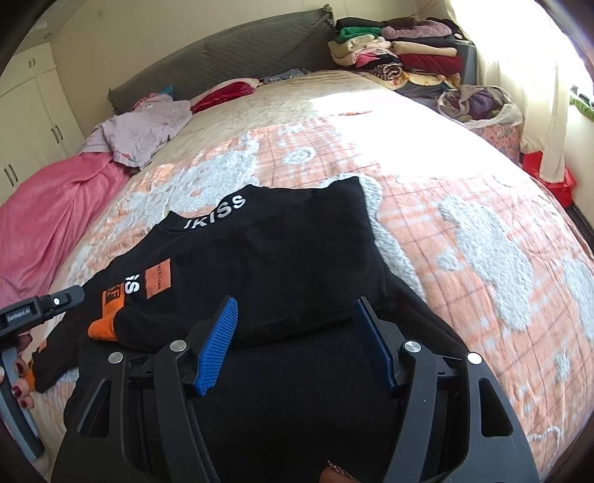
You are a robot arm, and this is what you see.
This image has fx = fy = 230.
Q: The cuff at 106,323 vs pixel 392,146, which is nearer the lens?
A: The nearer one is the cuff at 106,323.
